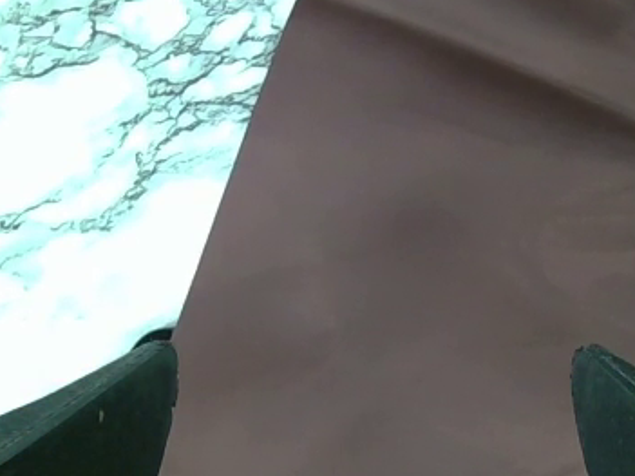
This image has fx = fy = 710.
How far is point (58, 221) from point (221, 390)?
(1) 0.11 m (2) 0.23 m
1
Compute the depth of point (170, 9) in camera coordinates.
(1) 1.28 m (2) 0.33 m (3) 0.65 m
2
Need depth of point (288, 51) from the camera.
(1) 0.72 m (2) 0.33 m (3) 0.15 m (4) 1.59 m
2
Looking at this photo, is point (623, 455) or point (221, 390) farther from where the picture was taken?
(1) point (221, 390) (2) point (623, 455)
1
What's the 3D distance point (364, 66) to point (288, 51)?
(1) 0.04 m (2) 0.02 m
1
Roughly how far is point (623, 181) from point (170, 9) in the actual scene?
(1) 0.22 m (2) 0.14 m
1
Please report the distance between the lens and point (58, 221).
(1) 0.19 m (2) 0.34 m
2
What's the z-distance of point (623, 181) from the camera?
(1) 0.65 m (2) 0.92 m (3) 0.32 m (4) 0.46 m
3
